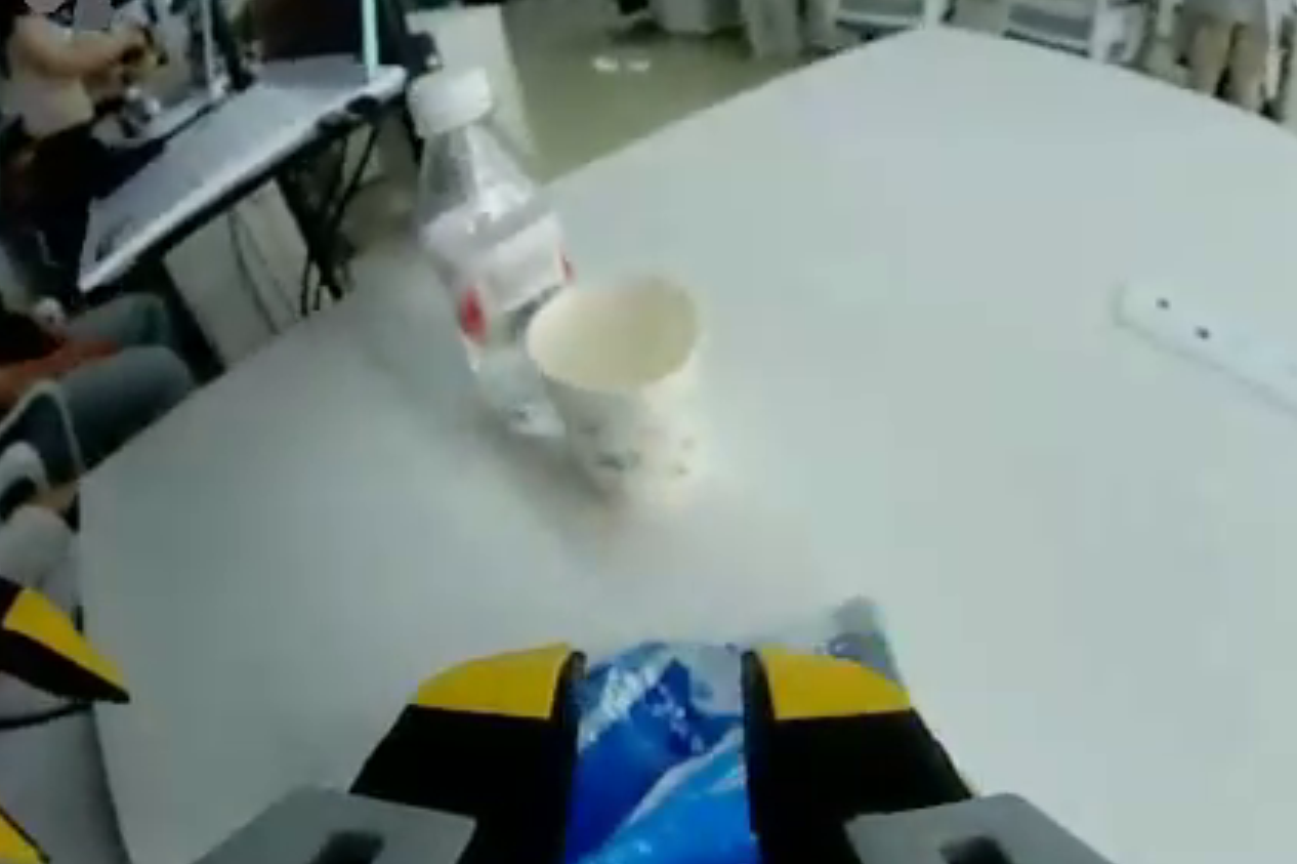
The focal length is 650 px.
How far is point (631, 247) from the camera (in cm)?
45.2
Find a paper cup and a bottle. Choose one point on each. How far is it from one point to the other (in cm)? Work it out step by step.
Paper cup: pixel (610, 348), depth ≈ 25.2 cm
Bottle: pixel (487, 225), depth ≈ 24.9 cm
Difference in the image plane ≈ 6.9 cm
Depth difference = 25.2 - 24.9 = 0.3 cm
Straight-line distance = √(difference in the image plane² + depth difference²) = √(6.9² + 0.3²) = 6.9 cm
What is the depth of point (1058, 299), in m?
0.332
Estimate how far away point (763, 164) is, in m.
0.527
